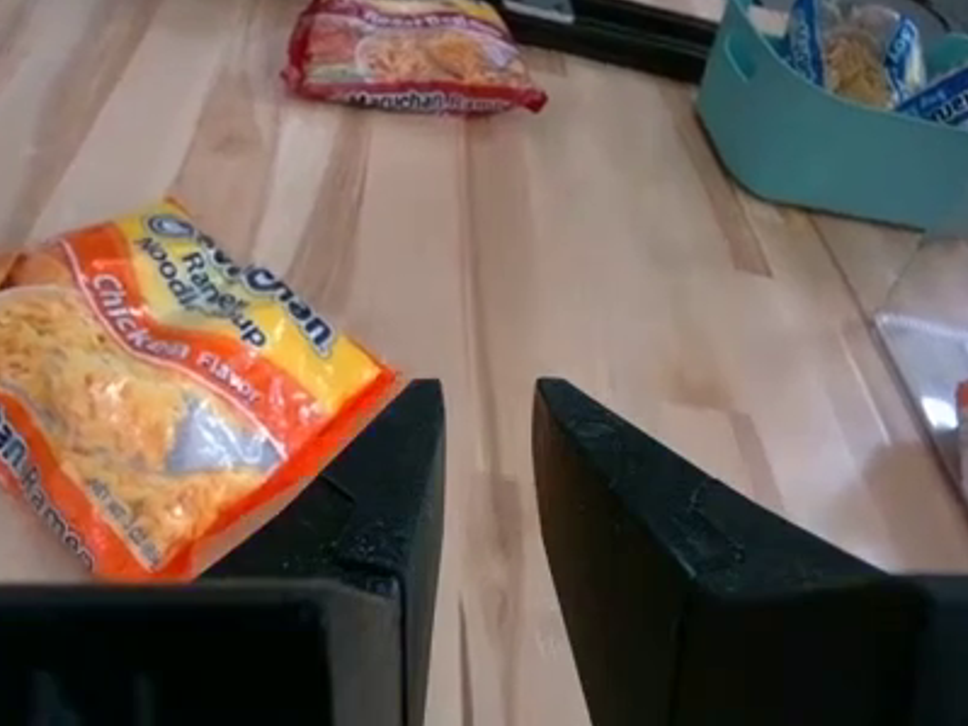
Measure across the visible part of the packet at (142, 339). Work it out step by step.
Physical size ~ 10.3 cm
Opposite edges: (1, 481), (227, 255)
Size in pixels = sqrt((227 - 1)**2 + (481 - 255)**2) = 320 px
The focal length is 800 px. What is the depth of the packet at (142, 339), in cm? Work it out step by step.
Distance from the camera = focal length * physical size / size in pixels = 800 * 10.3 / 320 = 25.8 cm
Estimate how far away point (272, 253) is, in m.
0.339
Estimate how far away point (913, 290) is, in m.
0.389
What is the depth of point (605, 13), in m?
0.560
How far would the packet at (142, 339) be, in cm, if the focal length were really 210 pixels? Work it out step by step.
Distance from the camera = focal length * physical size / size in pixels = 210 * 10.3 / 320 = 6.8 cm
